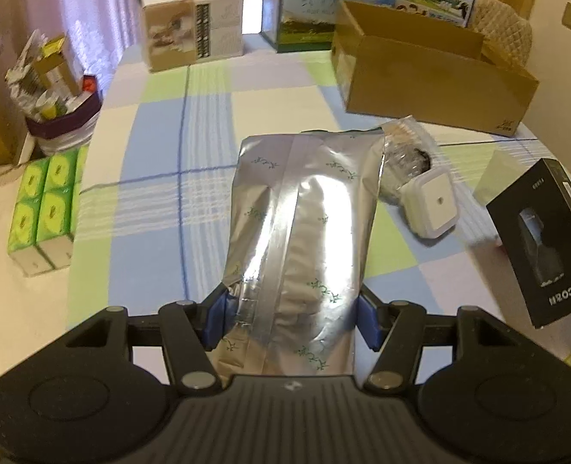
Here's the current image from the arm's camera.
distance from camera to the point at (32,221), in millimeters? approx. 510 millimetres
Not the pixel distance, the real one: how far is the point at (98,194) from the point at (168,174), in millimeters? approx. 81 millimetres
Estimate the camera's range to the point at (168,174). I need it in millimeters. approx. 317 millimetres
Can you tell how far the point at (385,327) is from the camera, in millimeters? approx. 103 millimetres
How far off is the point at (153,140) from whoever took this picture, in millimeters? approx. 349 millimetres
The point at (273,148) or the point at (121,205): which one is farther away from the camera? the point at (121,205)
